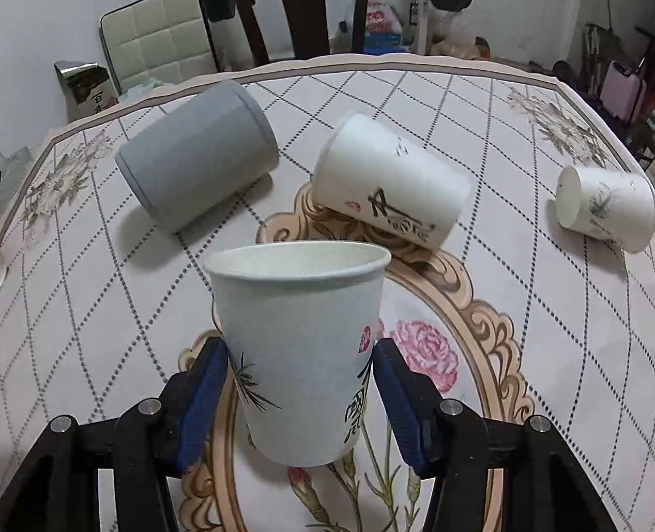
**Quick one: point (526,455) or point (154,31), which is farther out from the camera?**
I think point (154,31).

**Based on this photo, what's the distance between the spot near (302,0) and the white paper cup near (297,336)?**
Roughly 102.1 centimeters in a straight line.

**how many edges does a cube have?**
twelve edges

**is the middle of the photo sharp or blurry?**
it's fairly sharp, with clear detail in the middle.

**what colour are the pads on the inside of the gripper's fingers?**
the pads are dark blue.

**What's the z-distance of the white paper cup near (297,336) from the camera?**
That's 9.2 centimeters.

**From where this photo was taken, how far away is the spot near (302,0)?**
Close to 70.7 centimeters.

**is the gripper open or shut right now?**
it's open, with its two fingers spread apart.

